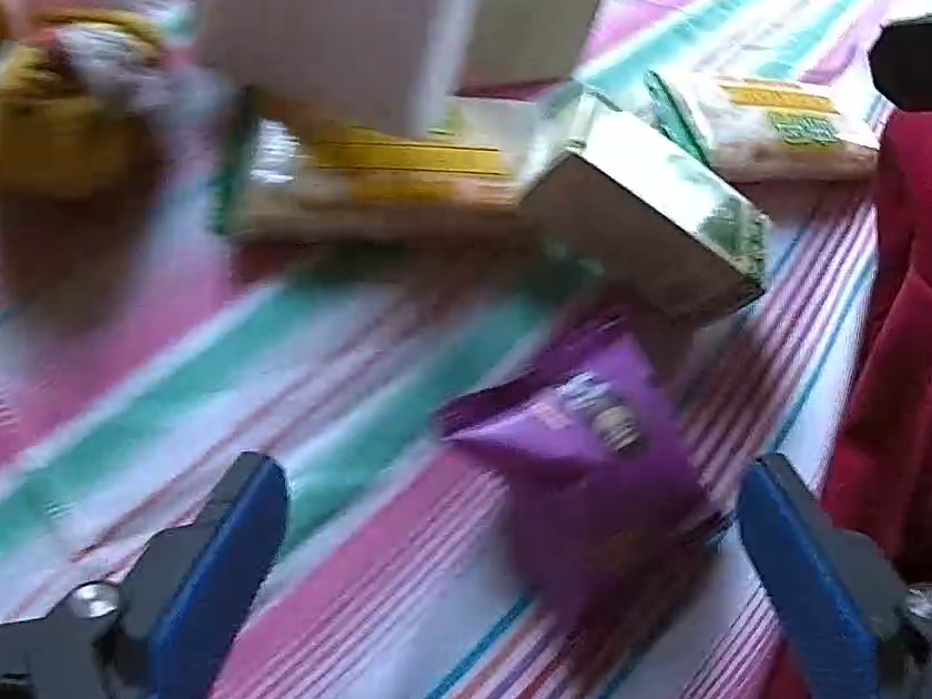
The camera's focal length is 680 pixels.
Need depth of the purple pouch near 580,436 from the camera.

0.141 m

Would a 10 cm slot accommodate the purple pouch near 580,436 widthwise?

yes

